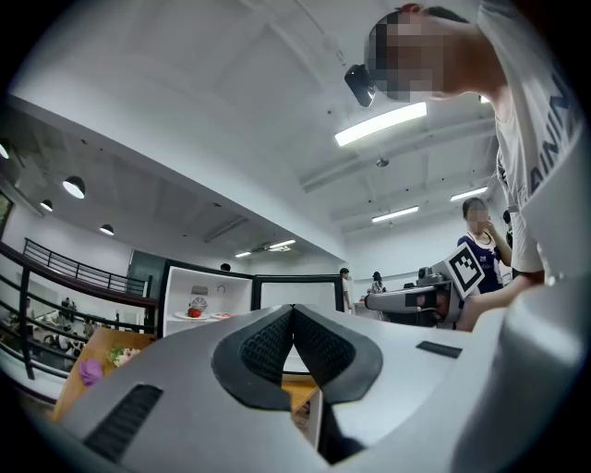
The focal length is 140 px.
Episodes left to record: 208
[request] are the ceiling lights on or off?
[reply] The ceiling lights are on.
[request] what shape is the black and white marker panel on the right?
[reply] It's a square, tilted at an angle.
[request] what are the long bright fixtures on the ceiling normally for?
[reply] They are normally used to light up the room.
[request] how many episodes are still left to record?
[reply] There are 208 episodes left to record.
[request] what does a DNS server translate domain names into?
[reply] IP addresses
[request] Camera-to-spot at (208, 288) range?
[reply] about 0.67 m
